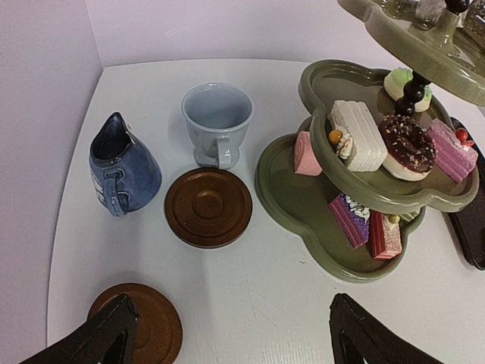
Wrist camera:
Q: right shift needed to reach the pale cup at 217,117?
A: nope
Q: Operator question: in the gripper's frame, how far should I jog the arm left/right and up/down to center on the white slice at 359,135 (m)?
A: 0.104 metres to the right; 0.035 metres up
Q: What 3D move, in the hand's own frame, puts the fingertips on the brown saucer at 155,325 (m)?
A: 0.085 metres to the left; 0.155 metres down; 0.083 metres forward
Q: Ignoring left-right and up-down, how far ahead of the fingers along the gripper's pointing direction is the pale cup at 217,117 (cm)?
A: ~27.9 centimetres
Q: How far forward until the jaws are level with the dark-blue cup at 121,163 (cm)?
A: ~17.9 centimetres
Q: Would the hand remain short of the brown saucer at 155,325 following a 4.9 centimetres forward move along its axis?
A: yep
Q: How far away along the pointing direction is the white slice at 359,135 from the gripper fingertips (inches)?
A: ~5.2 inches
